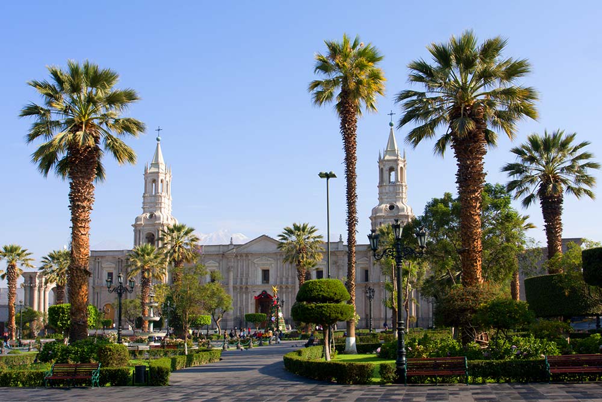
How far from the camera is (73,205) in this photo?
75.0ft

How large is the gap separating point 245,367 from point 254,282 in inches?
1920

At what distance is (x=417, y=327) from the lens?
2640 inches

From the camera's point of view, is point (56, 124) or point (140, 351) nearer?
point (56, 124)

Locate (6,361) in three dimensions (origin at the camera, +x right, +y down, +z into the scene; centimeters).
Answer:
(-1105, 602, 2478)

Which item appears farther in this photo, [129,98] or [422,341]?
[129,98]

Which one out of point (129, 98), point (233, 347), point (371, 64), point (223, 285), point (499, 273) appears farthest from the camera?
point (223, 285)

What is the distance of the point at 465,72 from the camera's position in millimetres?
23438

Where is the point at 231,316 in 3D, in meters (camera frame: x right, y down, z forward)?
(-7.78, 12.93, 73.75)

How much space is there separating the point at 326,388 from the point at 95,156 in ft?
39.3

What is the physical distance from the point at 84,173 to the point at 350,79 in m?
12.7

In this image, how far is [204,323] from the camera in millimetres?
50281

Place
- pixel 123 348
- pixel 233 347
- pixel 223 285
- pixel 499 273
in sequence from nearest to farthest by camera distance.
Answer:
pixel 123 348 < pixel 499 273 < pixel 233 347 < pixel 223 285

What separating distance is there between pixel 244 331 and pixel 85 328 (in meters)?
36.1

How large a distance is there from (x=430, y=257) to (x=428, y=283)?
14.6 ft

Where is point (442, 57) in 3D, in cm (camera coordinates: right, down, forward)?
(505, -510, 2348)

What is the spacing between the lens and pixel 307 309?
23906 mm

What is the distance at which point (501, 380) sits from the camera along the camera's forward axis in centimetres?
1728

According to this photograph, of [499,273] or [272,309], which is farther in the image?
[272,309]

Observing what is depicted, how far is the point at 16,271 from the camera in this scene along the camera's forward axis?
59094 millimetres

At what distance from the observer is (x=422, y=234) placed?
1923cm

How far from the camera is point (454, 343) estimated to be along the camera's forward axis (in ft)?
66.3

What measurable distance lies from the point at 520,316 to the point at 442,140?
7323mm
